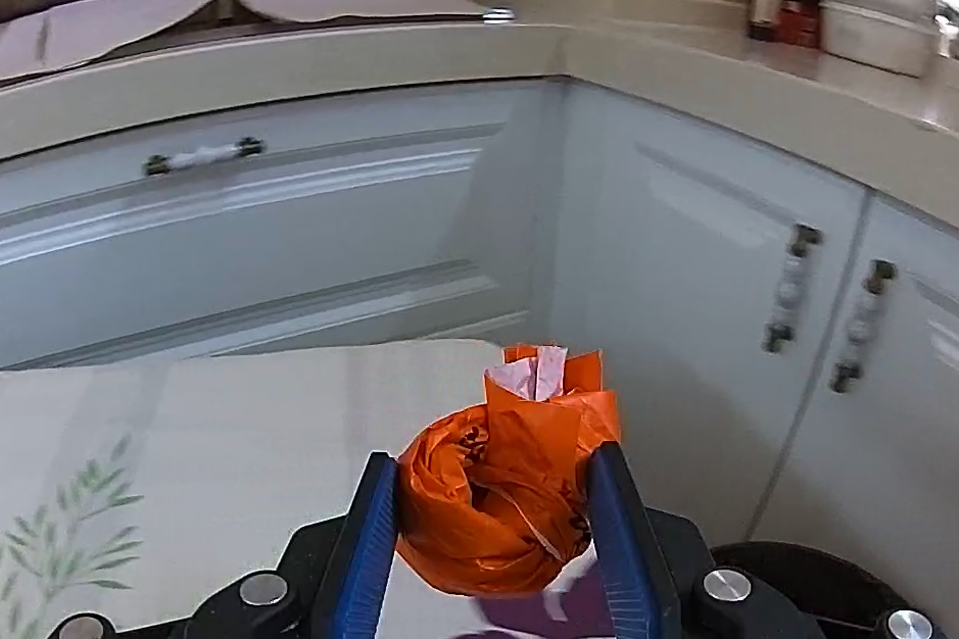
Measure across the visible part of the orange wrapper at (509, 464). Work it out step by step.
True size ≈ 4.0 cm
Endpoints: (509, 390), (509, 593)
Size in the image = 593 - 390 = 203 px
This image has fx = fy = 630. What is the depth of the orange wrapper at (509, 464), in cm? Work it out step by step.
Distance = focal length * true size / size in the image = 630 * 4.0 / 203 = 12.4 cm
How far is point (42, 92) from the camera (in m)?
0.42
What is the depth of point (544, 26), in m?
0.63
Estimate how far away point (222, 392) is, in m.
0.36
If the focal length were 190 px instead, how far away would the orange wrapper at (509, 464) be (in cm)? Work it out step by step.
Distance = focal length * true size / size in the image = 190 * 4.0 / 203 = 3.7 cm
